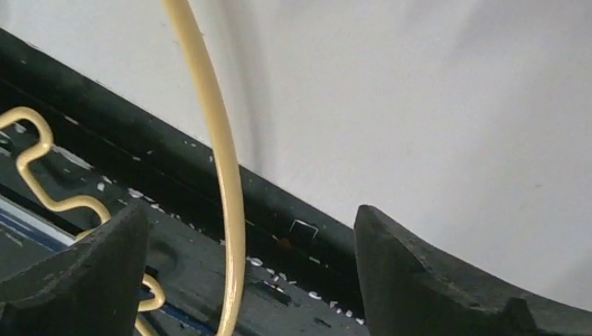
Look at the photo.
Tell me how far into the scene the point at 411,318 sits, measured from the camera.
About 98 mm.
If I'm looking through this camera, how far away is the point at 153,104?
Somewhere near 204 mm.
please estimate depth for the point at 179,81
The depth is 197 mm.
